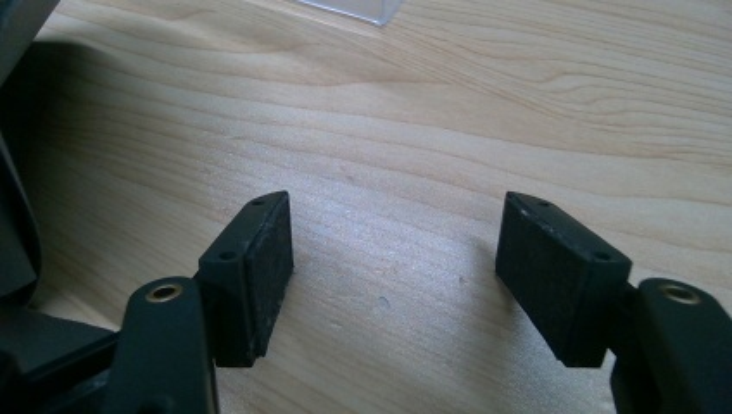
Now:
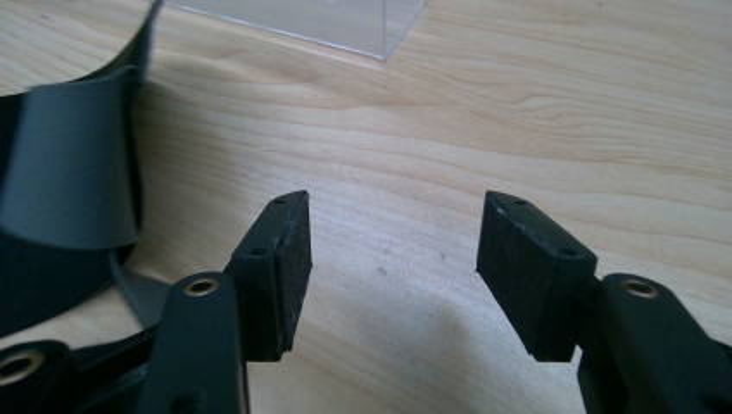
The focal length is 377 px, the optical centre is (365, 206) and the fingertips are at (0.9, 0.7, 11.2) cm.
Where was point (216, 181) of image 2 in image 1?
[169, 179]
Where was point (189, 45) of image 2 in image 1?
[139, 2]
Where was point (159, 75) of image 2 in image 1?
[99, 38]
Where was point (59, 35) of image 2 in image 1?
out of view
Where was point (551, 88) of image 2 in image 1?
[585, 65]
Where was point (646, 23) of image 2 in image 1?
out of view
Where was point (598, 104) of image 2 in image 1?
[642, 86]
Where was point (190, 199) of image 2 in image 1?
[134, 201]
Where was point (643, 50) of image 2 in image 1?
[690, 22]
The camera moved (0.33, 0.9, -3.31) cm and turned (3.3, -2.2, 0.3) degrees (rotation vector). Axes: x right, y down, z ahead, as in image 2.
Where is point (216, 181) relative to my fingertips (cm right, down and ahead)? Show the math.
Same point in image 1: (169, 179)
Lens distortion: small
With the camera's turn undone = (169, 179) rotated by (-3.3, 2.2, -0.3) degrees = (187, 202)
Parallax in x = 187 − 216 = -29 px
Pixels from centre = 187 − 365 = -178 px
Depth = (focal length × move right − pixels from centre × move ahead) / parallax = (377 × 0.33 − (-178) × (-3.31)) / (-29) = (124.41 − 589.18) / (-29) = -464.77 / (-29) = 16.0 cm
Right of the camera = (x − centre x) × depth / focal length = (216 − 365) × 16.0 / 377 = -6.3 cm
Down from the camera = (y − centre y) × depth / focal length = (181 − 206) × 16.0 / 377 = -1.1 cm
Offset = (right, down, depth) − fingertips = (-6.3, -1.1, 16.0) − (0.9, 0.7, 11.2) = (-7.2, -1.8, 4.8) cm
Between the fingers? no
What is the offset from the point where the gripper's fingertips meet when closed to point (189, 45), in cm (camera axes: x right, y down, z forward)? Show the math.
Same point in image 1: (139, 2)
Lens distortion: small
With the camera's turn undone = (139, 2) rotated by (-3.3, 2.2, -0.3) degrees = (163, 34)
Parallax in x = 163 − 189 = -26 px
Pixels from centre = 163 − 365 = -202 px
Depth = (focal length × move right − pixels from centre × move ahead) / parallax = (377 × 0.33 − (-202) × (-3.31)) / (-26) = (124.41 − 668.62) / (-26) = -544.21 / (-26) = 20.9 cm
Right of the camera ≈ -9.9 cm
Down from the camera ≈ -9.1 cm
Offset = (right, down, depth) − fingertips = (-9.9, -9.1, 20.9) − (0.9, 0.7, 11.2) = (-10.8, -9.8, 9.7) cm
Between the fingers? no
